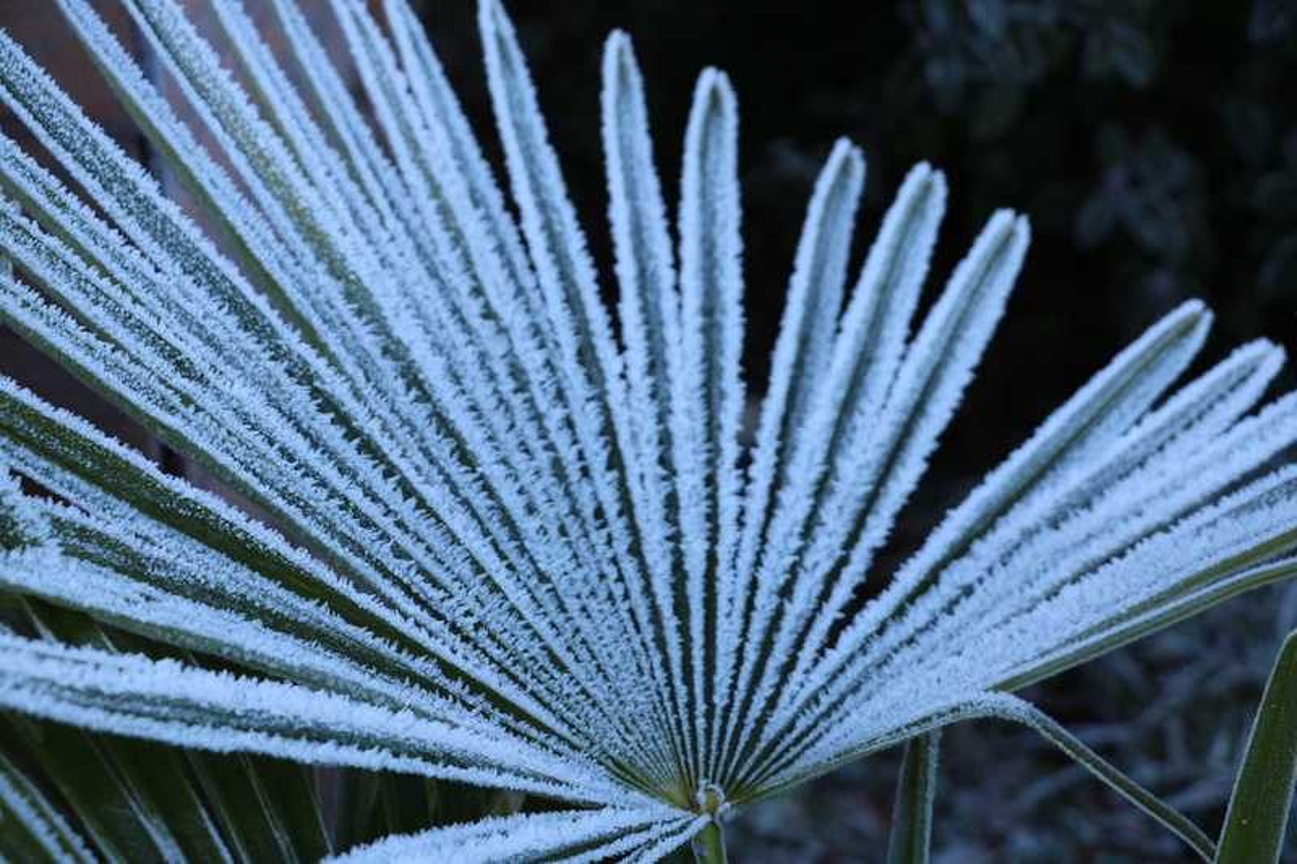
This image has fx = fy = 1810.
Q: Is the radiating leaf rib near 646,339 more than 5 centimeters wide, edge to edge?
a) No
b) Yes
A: a
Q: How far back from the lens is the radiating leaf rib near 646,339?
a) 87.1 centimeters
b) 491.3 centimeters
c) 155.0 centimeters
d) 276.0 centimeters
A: a
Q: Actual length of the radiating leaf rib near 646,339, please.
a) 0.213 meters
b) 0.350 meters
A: b
